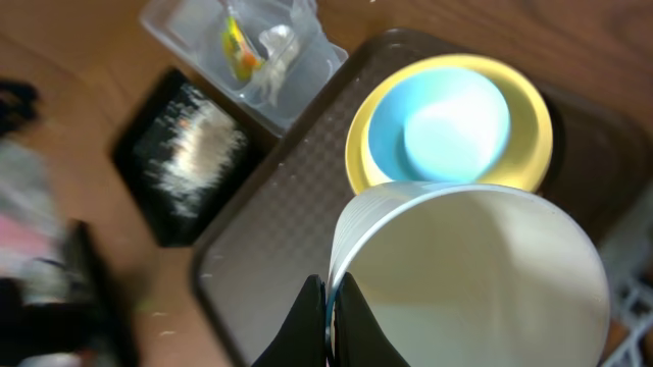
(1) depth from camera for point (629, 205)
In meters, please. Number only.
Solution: 0.245
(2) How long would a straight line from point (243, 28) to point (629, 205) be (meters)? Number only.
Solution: 0.521
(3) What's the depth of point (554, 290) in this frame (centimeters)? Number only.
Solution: 11.0
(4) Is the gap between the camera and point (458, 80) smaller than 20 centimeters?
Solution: no
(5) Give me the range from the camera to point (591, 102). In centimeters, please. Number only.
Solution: 28.5
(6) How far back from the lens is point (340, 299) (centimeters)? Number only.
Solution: 7.5
